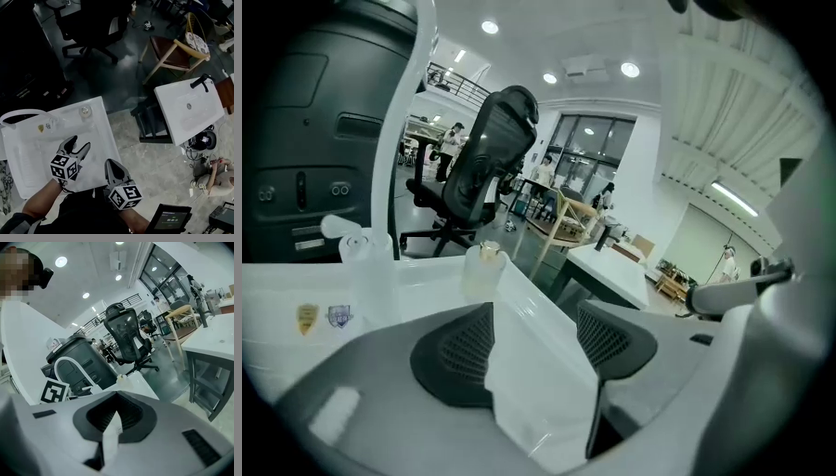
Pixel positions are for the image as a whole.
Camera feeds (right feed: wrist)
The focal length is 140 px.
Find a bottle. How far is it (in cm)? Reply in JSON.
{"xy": [484, 265], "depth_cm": 20.8}
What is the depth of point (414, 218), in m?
1.160
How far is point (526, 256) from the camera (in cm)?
146.8
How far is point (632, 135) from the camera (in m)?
3.460
